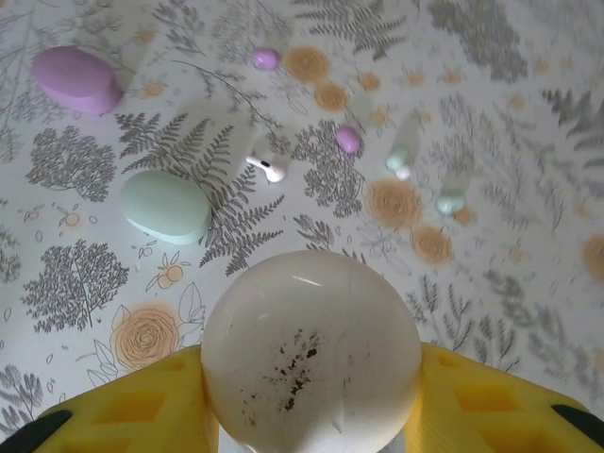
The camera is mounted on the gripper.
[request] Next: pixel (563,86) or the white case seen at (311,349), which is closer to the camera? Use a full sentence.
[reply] From the camera's viewpoint, the closer of pixel (563,86) and the white case seen at (311,349) is the white case seen at (311,349).
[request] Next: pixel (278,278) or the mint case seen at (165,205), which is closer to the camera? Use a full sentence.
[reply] From the camera's viewpoint, the closer of pixel (278,278) and the mint case seen at (165,205) is pixel (278,278).
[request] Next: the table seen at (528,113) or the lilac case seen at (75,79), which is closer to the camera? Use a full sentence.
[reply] From the camera's viewpoint, the closer of the table seen at (528,113) and the lilac case seen at (75,79) is the lilac case.
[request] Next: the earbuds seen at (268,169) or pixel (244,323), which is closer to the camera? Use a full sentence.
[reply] From the camera's viewpoint, the closer of the earbuds seen at (268,169) and pixel (244,323) is pixel (244,323).
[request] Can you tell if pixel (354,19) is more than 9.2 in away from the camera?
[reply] Yes
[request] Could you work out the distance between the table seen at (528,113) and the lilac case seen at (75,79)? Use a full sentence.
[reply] The table seen at (528,113) and the lilac case seen at (75,79) sit about 14.6 in from each other.
